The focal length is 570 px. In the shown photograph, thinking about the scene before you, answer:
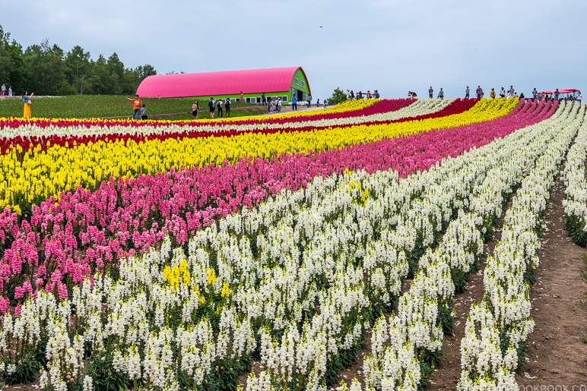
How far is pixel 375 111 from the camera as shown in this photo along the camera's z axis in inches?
1924

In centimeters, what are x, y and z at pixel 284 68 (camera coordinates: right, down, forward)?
(-118, -1704, 7643)

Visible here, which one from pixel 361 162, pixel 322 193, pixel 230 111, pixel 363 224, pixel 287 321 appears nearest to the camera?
pixel 287 321

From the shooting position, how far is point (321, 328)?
20.7ft

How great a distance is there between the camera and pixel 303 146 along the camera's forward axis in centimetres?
2003

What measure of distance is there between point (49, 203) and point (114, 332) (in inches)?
200

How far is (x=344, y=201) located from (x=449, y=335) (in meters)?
4.98

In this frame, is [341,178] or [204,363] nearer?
[204,363]

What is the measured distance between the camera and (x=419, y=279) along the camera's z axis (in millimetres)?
7525

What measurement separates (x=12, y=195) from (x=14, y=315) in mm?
4214

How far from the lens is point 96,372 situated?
553 cm

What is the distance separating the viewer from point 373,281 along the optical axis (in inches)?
307

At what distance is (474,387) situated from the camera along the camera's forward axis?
487 cm

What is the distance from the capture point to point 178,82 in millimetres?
77521

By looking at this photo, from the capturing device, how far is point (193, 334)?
5.50m

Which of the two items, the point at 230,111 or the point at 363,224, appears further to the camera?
the point at 230,111

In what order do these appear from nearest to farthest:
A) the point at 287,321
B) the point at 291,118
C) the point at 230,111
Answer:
the point at 287,321 < the point at 291,118 < the point at 230,111

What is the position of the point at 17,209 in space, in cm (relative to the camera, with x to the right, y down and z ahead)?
(-462, 24, 955)

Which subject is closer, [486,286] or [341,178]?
[486,286]

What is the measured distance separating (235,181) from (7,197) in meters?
5.07

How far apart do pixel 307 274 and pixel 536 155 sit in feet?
53.7

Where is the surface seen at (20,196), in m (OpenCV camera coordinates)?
(-5.01, 0.01, 10.46)

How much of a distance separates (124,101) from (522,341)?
180 ft
